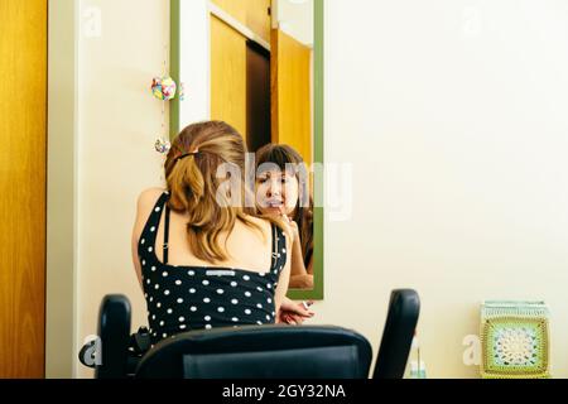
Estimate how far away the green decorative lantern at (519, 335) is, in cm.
223.8
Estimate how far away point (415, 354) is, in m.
2.244
